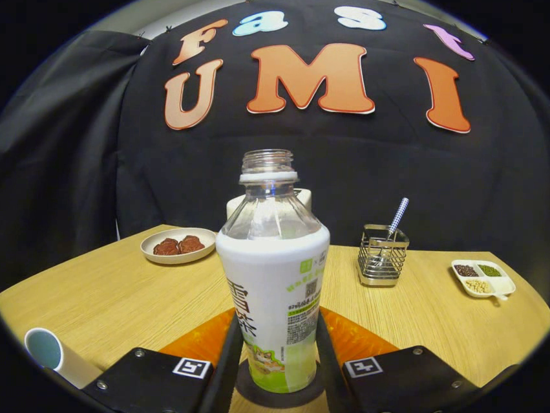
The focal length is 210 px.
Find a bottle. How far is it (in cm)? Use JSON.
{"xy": [273, 236], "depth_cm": 8.6}
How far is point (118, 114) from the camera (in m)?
0.626
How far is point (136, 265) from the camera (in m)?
0.312
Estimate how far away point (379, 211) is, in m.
0.455
